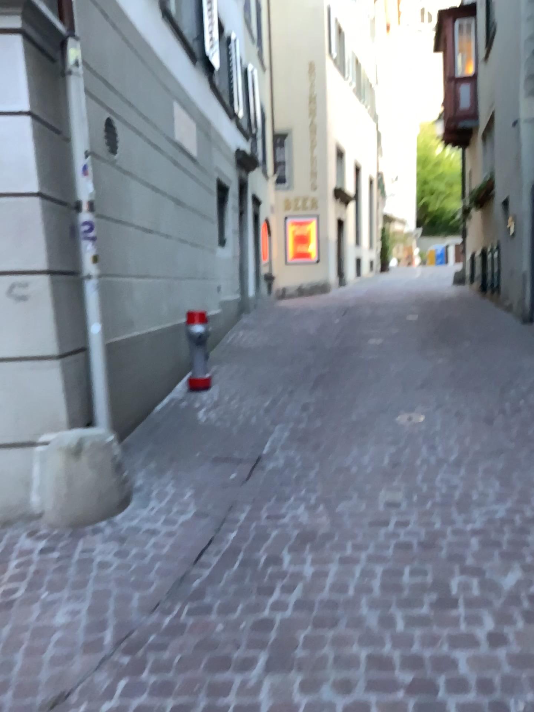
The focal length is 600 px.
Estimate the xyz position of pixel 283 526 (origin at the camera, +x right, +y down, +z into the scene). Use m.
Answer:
(0.09, 0.89, 2.98)

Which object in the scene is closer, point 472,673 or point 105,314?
point 472,673

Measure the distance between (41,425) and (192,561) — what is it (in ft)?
4.01

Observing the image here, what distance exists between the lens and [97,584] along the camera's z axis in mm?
2586

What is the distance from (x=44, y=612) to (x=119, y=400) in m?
1.99

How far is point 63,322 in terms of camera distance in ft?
10.9

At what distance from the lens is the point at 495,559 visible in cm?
239

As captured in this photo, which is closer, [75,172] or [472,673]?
[472,673]

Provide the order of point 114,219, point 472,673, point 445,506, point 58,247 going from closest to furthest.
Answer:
point 472,673, point 445,506, point 58,247, point 114,219

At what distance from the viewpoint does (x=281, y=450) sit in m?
3.98

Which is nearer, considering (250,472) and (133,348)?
(250,472)

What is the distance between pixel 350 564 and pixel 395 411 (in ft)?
7.06

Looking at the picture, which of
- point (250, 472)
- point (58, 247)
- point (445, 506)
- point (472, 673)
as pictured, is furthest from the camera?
point (250, 472)

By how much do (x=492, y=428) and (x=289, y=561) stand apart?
2.01m

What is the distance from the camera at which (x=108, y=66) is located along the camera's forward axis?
4324 mm

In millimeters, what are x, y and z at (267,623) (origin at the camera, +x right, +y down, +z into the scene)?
(4, 1014, 2199)

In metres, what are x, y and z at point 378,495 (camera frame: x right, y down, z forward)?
(0.61, 0.80, 3.24)

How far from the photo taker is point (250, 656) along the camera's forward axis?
2025 mm

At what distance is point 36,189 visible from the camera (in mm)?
3277

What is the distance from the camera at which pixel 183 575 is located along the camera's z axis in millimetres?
2615

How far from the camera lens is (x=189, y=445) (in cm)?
420

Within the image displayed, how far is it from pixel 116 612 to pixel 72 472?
2.95 ft

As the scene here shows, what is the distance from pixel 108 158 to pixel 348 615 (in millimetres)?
3419
